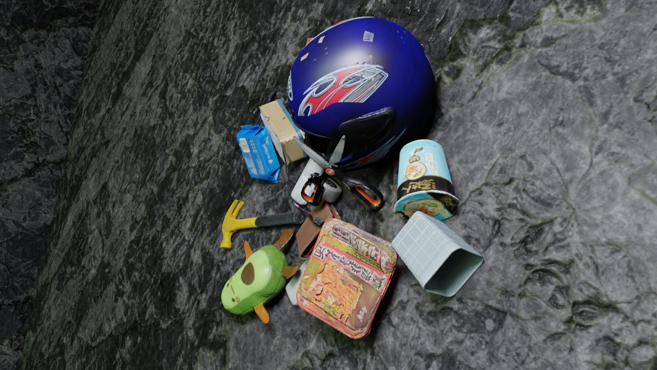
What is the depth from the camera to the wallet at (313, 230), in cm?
101.8
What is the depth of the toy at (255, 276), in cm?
107.8
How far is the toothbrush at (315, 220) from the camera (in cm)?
103.7
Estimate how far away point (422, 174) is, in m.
0.771
